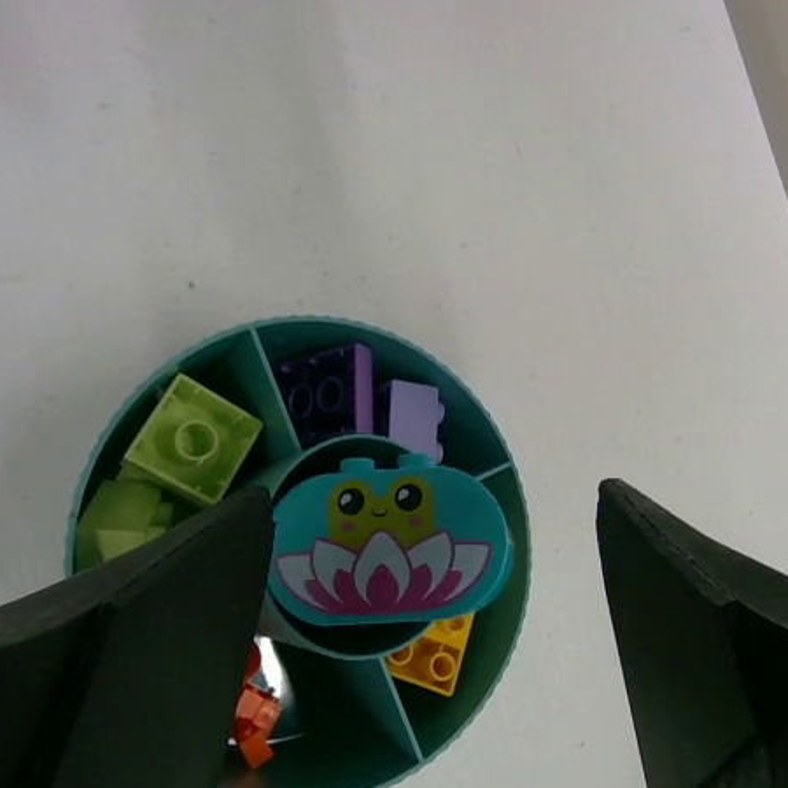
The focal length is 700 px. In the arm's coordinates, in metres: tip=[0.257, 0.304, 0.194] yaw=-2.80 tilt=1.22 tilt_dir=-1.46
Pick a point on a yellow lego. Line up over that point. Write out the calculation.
Yellow lego: at (429, 662)
Where the gripper would land: (368, 516)
Offset right in the picture ≈ 0.051 m
Offset up in the picture ≈ -0.041 m
Picture right, in the arm's axes = (cos(yaw), sin(yaw)) = (cos(-2.80), sin(-2.80)) = (-0.942, -0.335)
Picture up, in the arm's axes = (-sin(yaw), cos(yaw)) = (0.335, -0.942)
Move = offset right × picture right + offset up × picture up = 0.051 × (-0.942, -0.335) + (-0.041) × (0.335, -0.942) = (-0.062, 0.022) m
Target = tip + move = (0.257, 0.304) + (-0.062, 0.022) = (0.195, 0.326) m
Length of the move = √((-0.062)² + 0.022²) = 0.066 m
Lined up already (within 0.02 m)? 0.066 ≥ 0.02, so no
